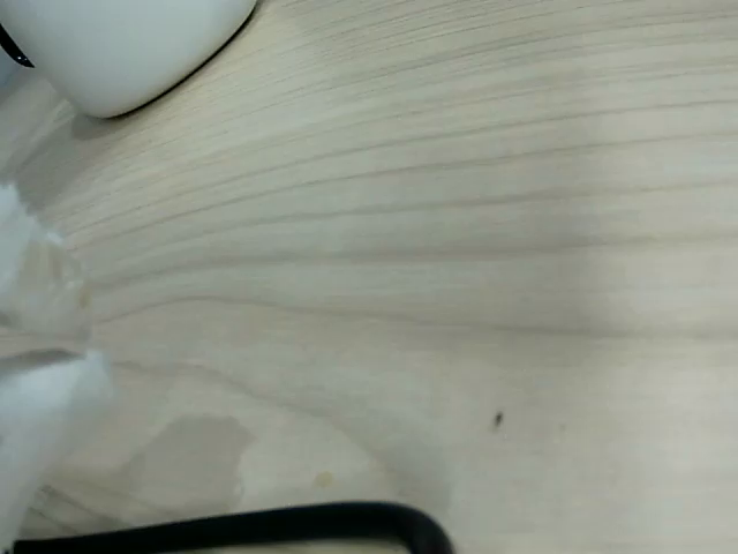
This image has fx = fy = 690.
Estimate depth: the point at [540, 261].
A) 0.219 meters B) 0.136 meters C) 0.085 meters
=> C) 0.085 meters
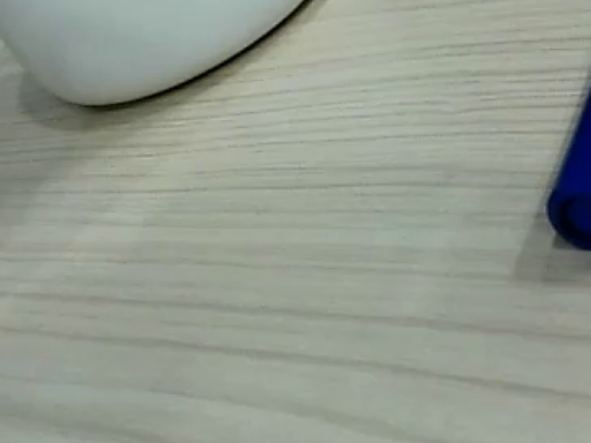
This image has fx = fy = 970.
Estimate depth: the point at [396, 202].
A) 0.131 meters B) 0.047 meters C) 0.078 meters
=> A) 0.131 meters
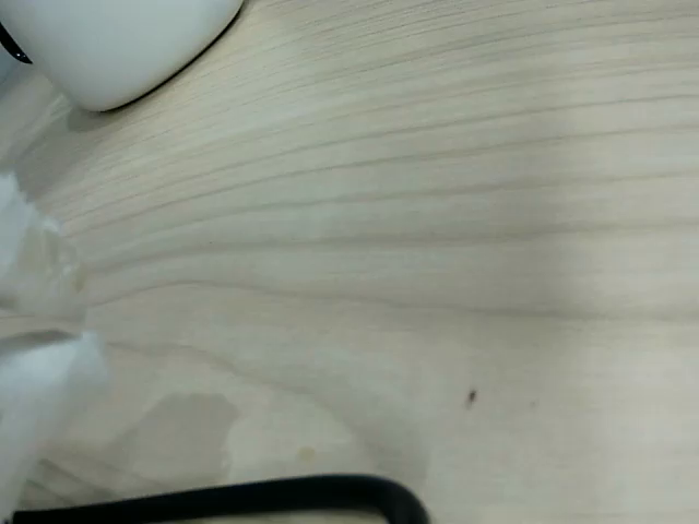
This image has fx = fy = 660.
Estimate depth: the point at [441, 457].
A) 0.039 meters B) 0.071 meters
=> B) 0.071 meters
